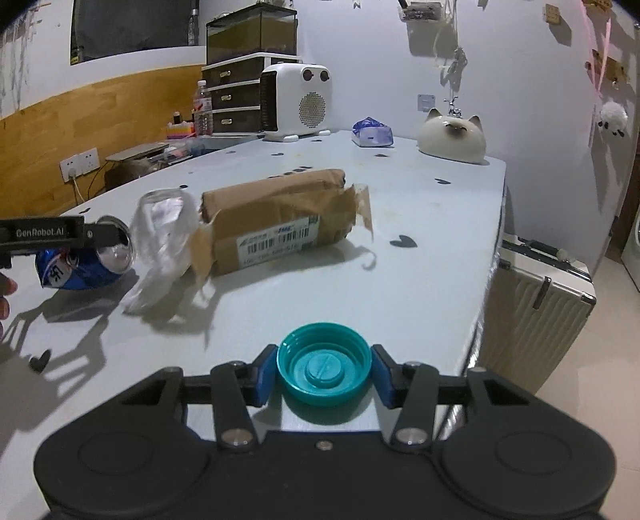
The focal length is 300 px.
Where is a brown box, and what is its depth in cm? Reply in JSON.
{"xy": [261, 221], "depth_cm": 22.8}
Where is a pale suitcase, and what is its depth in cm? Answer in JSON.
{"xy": [541, 302], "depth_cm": 62.7}
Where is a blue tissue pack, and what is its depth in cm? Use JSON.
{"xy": [370, 132], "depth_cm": 67.9}
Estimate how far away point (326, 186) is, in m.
0.250
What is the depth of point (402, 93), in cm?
77.9
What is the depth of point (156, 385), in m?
0.077
